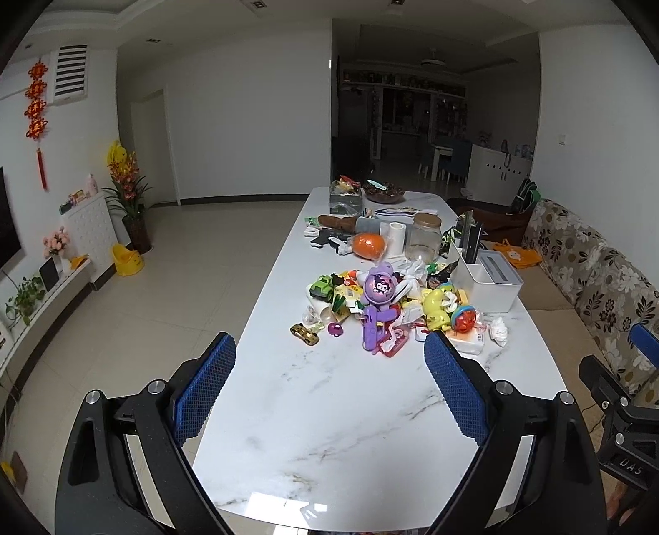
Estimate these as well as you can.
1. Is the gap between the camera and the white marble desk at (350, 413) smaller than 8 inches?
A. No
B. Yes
A
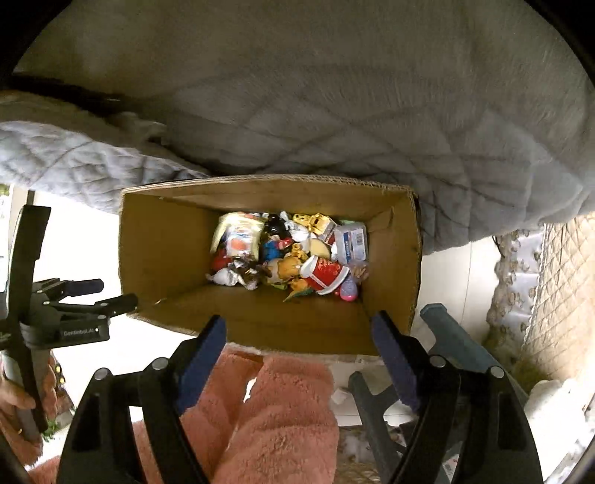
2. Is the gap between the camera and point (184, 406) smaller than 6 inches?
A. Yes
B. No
A
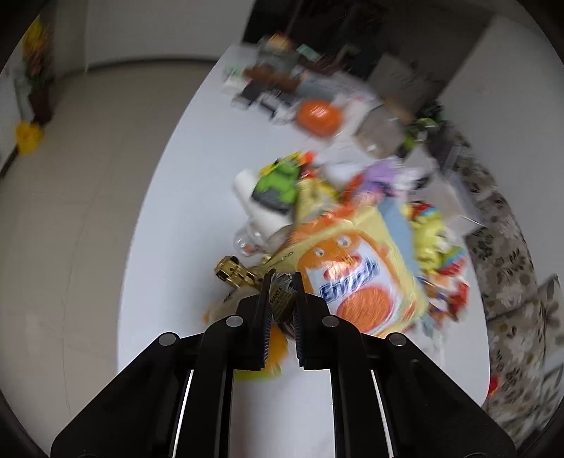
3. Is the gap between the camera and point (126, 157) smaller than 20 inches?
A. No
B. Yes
A
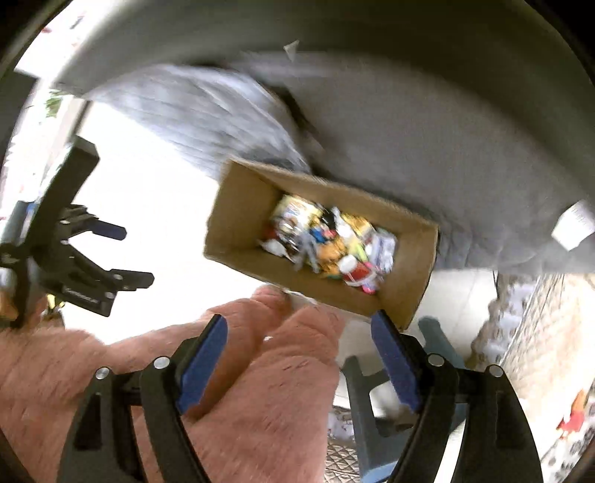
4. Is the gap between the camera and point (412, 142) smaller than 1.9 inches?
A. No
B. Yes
A
